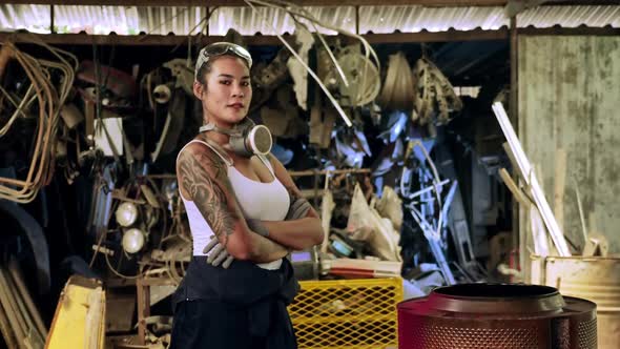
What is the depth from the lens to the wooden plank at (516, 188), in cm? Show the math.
Edges: (498, 169), (530, 208)
Actual size parallel to the image plane ~ 34.3 cm
Apparent size = sqrt((530 - 498)**2 + (208 - 169)**2) = 50 px
Focal length ~ 870 px
Depth = focal length * actual size / apparent size = 870 * 34.3 / 50 = 596.8 cm
